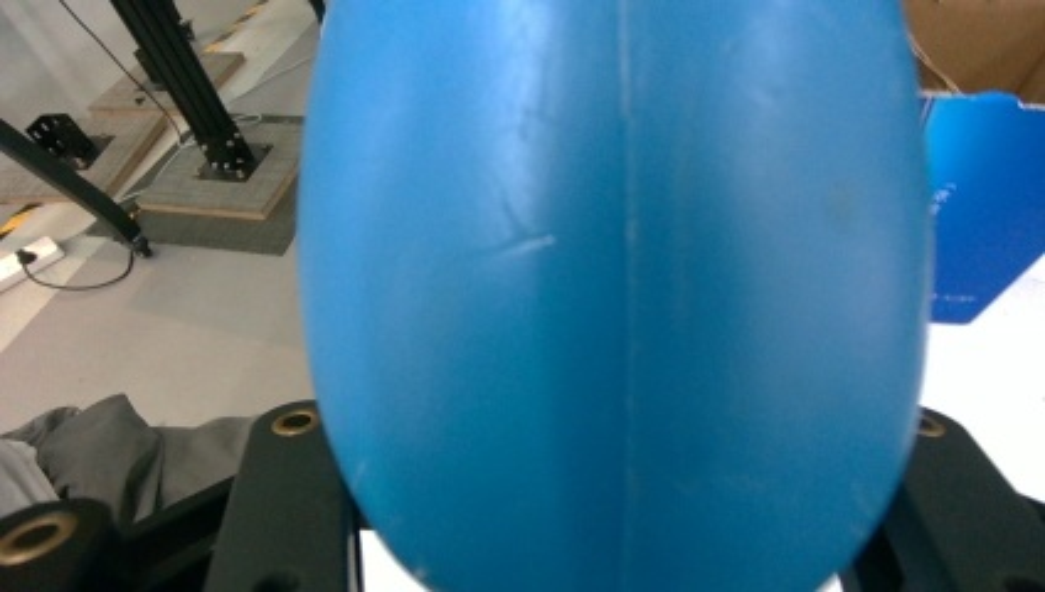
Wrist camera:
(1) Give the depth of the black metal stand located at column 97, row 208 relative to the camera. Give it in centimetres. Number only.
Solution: 128
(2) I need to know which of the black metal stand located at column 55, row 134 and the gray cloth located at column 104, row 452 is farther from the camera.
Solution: black metal stand
